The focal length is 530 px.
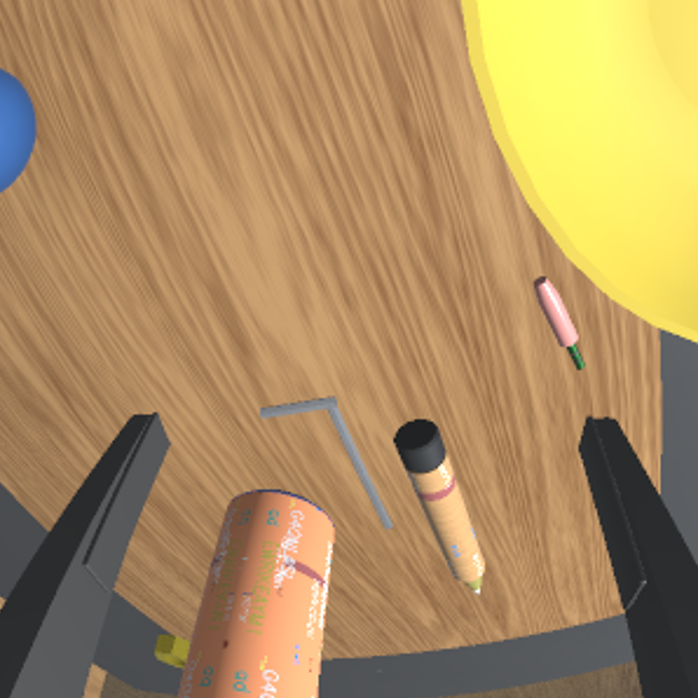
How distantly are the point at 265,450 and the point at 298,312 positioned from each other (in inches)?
2.87

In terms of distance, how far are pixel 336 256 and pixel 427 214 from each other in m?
0.032

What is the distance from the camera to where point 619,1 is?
0.105 meters

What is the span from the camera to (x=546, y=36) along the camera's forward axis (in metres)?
0.103

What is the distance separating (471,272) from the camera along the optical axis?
164mm

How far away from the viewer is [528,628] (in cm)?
31.5

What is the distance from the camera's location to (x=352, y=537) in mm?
257

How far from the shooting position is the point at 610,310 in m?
0.166

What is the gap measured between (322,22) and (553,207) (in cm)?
8.0

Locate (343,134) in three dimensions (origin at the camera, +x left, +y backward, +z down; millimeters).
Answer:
(3, -143, -60)

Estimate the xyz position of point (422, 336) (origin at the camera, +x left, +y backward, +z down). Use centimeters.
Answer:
(-2.5, -18.0, -0.4)

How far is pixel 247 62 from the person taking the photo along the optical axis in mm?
133

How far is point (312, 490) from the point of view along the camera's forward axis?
237 millimetres

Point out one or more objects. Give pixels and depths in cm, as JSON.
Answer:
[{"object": "marker", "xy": [441, 497], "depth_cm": 20.5}, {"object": "nut", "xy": [172, 647], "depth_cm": 36.8}, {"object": "plug", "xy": [558, 319], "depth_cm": 16.2}, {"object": "can", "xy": [256, 654], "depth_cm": 17.1}, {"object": "hex key", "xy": [345, 439], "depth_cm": 20.8}]

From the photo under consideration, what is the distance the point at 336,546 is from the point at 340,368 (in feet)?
0.389
